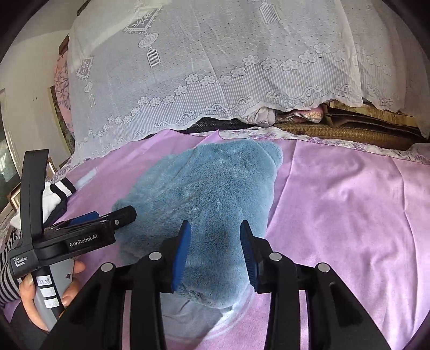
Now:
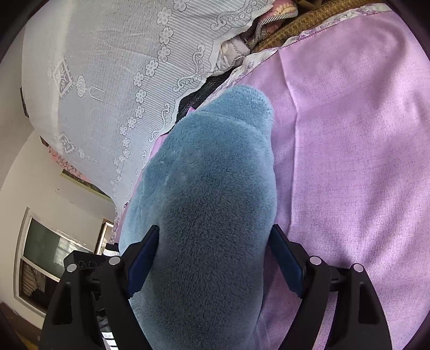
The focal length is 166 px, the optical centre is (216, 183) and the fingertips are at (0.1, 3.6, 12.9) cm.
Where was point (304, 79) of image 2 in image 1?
[302, 162]
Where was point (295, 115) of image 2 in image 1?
[288, 174]
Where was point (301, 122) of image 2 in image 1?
[290, 179]
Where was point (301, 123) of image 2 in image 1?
[290, 179]
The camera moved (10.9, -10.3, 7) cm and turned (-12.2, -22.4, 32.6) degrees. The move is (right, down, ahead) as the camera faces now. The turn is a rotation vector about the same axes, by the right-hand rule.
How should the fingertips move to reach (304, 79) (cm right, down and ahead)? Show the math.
Same point in image 1: (302, 162)
Lens distortion: too large to triangulate
Depth ~ 12.4 cm
Right of the camera ~ 8.9 cm
Down from the camera ~ -10.4 cm
From the fingertips = (right, down, depth) - fingertips = (8.9, -10.4, 12.4) - (0.1, 3.6, 12.9) = (8.8, -14.0, -0.5) cm
If I closed now, would that point be between the fingertips? no
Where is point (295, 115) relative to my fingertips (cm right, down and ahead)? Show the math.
Same point in image 1: (288, 174)
Lens distortion: large, but it mostly cancels out here
Without the rotation = (288, 174) rotated by (12.2, 22.4, -32.6) degrees = (355, 55)
Disparity in x = 355 - 295 = 60 px
Pixels from centre = 355 - 216 = 139 px
Depth = (focal length * move right - pixels from centre * move ahead) / disparity = (166 * 10.9 - 139 * 7) / 60 = (1809.4 - 973) / 60 = 836.4 / 60 = 13.9 cm
Right of the camera ~ 7.7 cm
Down from the camera ~ -6.7 cm
From the fingertips = (right, down, depth) - fingertips = (7.7, -6.7, 13.9) - (0.1, 3.6, 12.9) = (7.6, -10.3, 1.0) cm
If I closed now, would that point be between the fingertips? no
